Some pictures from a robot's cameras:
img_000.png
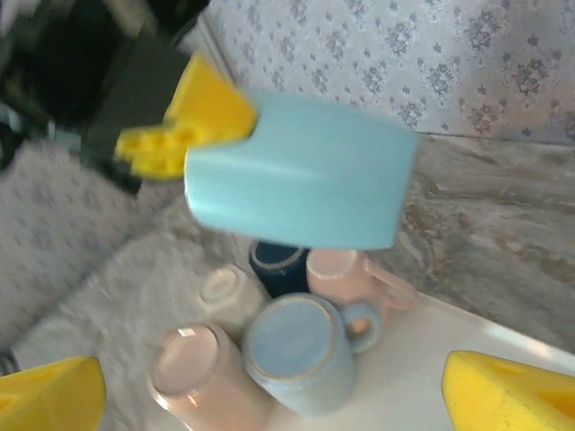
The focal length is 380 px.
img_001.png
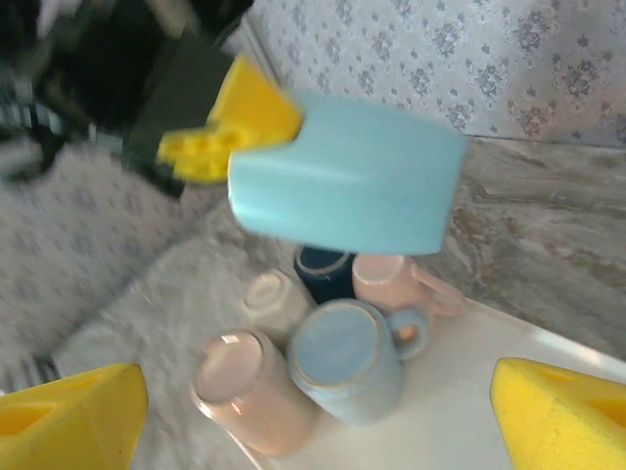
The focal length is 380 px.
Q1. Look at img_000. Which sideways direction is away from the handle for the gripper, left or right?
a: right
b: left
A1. b: left

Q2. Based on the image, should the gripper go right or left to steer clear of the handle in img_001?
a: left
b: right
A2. a: left

